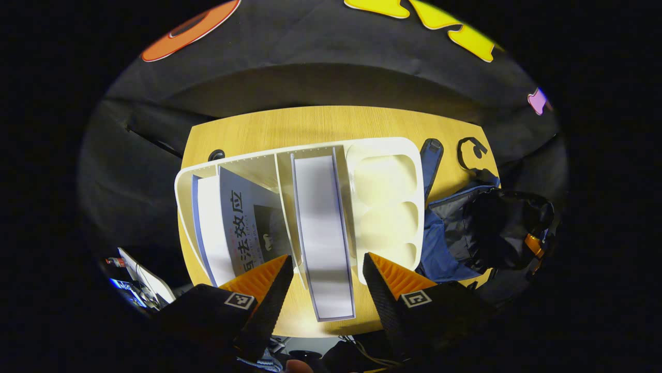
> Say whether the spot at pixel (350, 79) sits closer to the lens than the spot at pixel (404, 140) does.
No.
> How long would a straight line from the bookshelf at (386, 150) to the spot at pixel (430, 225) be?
Looks like 0.24 meters.
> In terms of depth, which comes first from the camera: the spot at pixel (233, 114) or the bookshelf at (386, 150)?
The closer one is the bookshelf at (386, 150).
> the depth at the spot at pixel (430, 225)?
Approximately 0.30 meters.
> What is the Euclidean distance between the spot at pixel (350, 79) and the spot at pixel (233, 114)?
~0.34 meters
